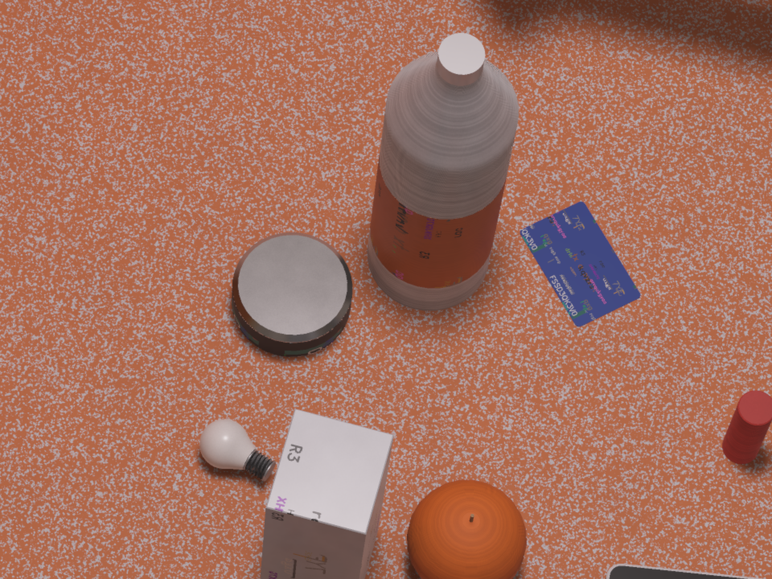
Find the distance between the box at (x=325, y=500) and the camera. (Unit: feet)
About 7.3ft.
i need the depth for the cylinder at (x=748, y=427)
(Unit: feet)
About 7.9ft.
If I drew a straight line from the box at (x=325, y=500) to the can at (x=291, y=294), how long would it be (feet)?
About 0.8ft.
